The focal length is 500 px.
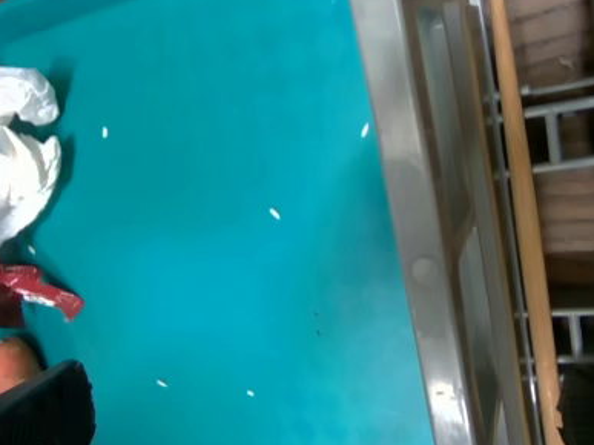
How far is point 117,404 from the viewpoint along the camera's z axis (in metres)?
0.313

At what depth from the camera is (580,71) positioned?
0.529 feet

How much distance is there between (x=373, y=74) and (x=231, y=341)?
0.642 feet

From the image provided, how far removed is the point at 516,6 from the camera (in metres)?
0.163

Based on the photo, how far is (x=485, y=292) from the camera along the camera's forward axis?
0.133 m

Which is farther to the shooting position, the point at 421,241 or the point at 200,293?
the point at 200,293

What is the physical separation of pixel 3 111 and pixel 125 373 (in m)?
0.159

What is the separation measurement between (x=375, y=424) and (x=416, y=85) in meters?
0.191

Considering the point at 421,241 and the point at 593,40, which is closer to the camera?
the point at 421,241

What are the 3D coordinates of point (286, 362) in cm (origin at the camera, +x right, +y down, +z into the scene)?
(-0.5, 6.9, 24.7)

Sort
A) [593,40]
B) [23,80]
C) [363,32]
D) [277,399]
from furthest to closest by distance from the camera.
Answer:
[277,399] > [23,80] > [593,40] > [363,32]

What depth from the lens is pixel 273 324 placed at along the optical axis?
24.3 cm

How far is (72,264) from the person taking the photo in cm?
29.2

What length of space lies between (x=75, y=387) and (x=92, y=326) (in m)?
0.226

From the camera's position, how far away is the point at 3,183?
0.258 m

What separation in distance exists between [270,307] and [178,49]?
0.411 feet

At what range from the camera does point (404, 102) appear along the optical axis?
8.9 cm

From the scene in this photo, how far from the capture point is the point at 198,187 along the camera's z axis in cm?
23.8

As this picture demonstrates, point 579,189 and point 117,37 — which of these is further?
point 117,37

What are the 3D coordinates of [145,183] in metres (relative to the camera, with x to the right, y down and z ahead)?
(-0.075, -0.020, 0.251)

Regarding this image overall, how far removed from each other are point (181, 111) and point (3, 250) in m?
0.150

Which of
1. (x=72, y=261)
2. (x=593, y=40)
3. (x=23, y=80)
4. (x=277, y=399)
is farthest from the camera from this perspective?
(x=72, y=261)

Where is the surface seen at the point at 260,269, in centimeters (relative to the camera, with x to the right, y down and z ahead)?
(-1.7, 2.2, 23.7)
